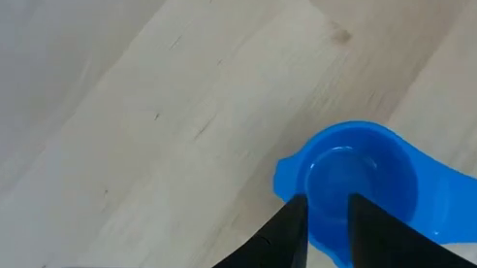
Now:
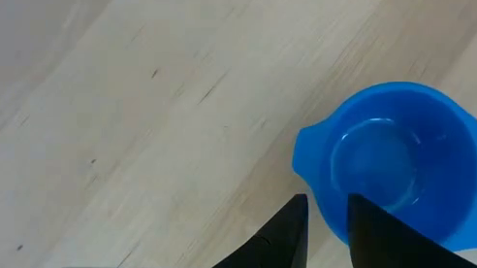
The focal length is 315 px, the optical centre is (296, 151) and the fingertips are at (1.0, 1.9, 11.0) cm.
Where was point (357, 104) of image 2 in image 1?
[322, 138]
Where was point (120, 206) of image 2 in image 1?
[130, 226]
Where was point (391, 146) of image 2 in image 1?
[352, 169]
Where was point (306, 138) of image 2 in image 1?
[283, 167]
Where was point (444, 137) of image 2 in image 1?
[392, 162]
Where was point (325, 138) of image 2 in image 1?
[298, 166]
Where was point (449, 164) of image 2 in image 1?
[397, 183]
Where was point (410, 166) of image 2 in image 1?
[368, 183]
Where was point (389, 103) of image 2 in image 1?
[349, 137]
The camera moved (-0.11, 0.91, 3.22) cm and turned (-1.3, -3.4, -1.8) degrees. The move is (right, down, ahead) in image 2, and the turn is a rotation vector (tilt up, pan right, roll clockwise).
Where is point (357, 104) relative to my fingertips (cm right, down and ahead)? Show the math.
In image 1: (322, 138)
Lens distortion: small
Without the rotation = (322, 138) rotated by (1.3, 3.4, 1.8) degrees = (341, 132)
Parallax in y = 132 - 104 = 28 px
Pixels from centre = 132 - 151 = -19 px
Depth = (focal length · move down - pixels from centre · move ahead) / parallax = (315 · 0.91 - (-19) · 3.22) / 28 = (286.65 - (-61.18)) / 28 = 347.83 / 28 = 12.4 cm
Right of the camera = (x - centre x) · depth / focal length = (357 - 296) · 12.4 / 315 = 2.4 cm
Down from the camera = (y - centre y) · depth / focal length = (104 - 151) · 12.4 / 315 = -1.9 cm
From the fingertips = (right, down, depth) - fingertips = (2.4, -1.9, 12.4) - (1.0, 1.9, 11.0) = (1.4, -3.8, 1.4) cm
Between the fingers? no
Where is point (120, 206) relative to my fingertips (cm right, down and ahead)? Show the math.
In image 1: (130, 226)
Lens distortion: small
Without the rotation = (130, 226) rotated by (1.3, 3.4, 1.8) degrees = (152, 212)
Parallax in x = 152 - 120 = 32 px
Pixels from centre = 152 - 296 = -144 px
Depth = (focal length · move right - pixels from centre · move ahead) / parallax = (315 · (-0.11) - (-144) · 3.22) / 32 = (-34.65 - (-463.68)) / 32 = 429.03 / 32 = 13.4 cm
Right of the camera = (x - centre x) · depth / focal length = (120 - 296) · 13.4 / 315 = -7.5 cm
Down from the camera = (y - centre y) · depth / focal length = (206 - 151) · 13.4 / 315 = 2.3 cm
From the fingertips = (right, down, depth) - fingertips = (-7.5, 2.3, 13.4) - (1.0, 1.9, 11.0) = (-8.5, 0.4, 2.4) cm
Between the fingers? no
